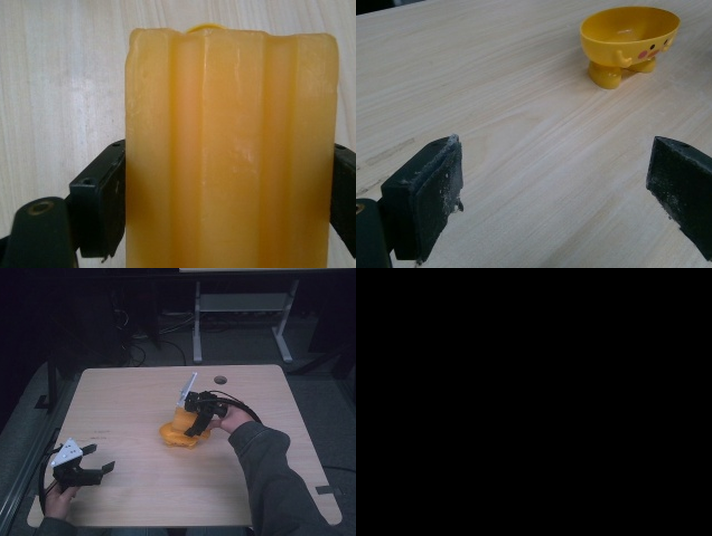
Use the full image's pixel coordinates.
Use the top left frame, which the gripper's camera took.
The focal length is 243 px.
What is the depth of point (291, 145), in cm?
7.5
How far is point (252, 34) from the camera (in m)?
0.07
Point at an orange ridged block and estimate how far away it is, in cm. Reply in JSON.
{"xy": [230, 150], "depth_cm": 7.4}
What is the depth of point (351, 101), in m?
0.22
